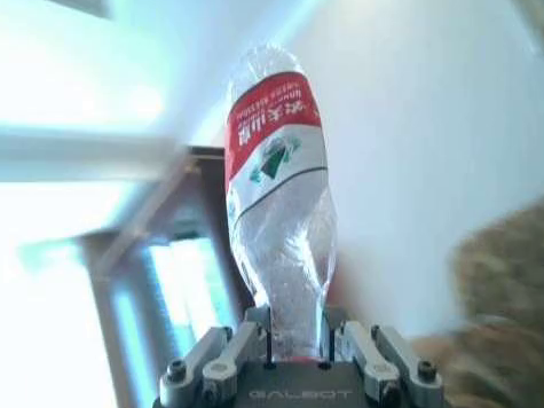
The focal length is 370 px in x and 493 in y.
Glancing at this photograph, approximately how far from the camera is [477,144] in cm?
179.4

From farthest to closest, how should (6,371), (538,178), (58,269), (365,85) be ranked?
(58,269), (6,371), (365,85), (538,178)

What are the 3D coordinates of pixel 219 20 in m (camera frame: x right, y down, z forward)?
(-0.335, -0.885, 2.375)

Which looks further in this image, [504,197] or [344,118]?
[344,118]

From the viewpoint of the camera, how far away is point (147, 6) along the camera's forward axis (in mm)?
2066

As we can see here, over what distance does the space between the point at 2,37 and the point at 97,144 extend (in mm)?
1044

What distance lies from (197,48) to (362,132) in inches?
46.26

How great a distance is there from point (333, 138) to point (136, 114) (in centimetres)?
148.9

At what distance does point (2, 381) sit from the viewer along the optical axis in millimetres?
2886

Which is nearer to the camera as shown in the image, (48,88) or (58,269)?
(48,88)

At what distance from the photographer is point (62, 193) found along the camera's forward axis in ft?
8.903

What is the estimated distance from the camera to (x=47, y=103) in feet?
7.537

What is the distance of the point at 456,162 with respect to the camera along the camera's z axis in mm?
1855

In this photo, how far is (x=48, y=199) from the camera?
2.715 m

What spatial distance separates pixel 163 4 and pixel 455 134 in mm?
1665

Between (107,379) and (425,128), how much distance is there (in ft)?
10.195

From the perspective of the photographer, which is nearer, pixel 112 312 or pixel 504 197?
pixel 504 197

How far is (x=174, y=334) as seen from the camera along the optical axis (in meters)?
2.712

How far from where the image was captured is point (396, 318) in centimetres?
206.1

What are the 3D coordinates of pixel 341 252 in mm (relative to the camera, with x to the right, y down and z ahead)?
(423, 219, 2245)

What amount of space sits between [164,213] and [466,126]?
199.3 cm

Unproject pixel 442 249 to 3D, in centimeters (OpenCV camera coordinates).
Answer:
(87.5, 17.3, 190.2)

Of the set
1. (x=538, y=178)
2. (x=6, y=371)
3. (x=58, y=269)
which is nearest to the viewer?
(x=538, y=178)
